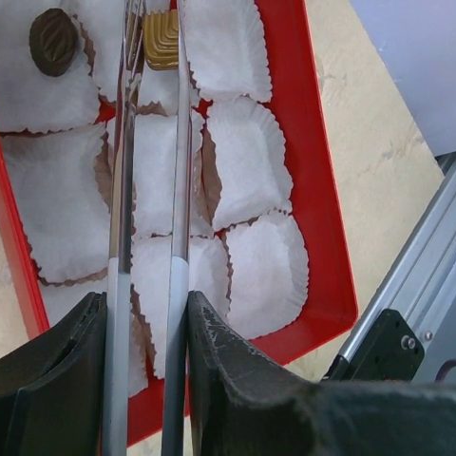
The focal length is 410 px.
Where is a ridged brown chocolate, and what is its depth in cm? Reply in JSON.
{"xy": [52, 30], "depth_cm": 22.5}
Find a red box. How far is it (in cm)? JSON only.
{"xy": [330, 313], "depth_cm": 29.1}
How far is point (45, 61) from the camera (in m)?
0.22
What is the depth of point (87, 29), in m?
0.23
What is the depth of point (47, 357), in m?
0.08
